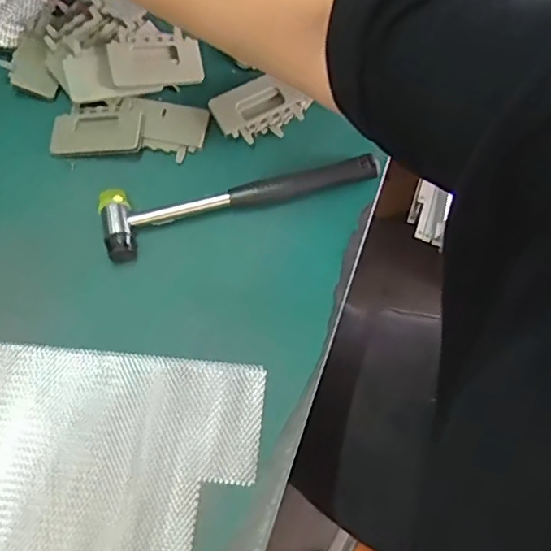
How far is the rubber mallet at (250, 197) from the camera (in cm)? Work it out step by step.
Edges: (99, 215), (377, 176)
Actual size ≈ 24.7 cm
Apparent size = √((377 - 99)² + (215 - 176)²) = 281 px
Focal length ≈ 590 px
Depth = focal length × actual size / apparent size = 590 × 24.7 / 281 = 51.9 cm
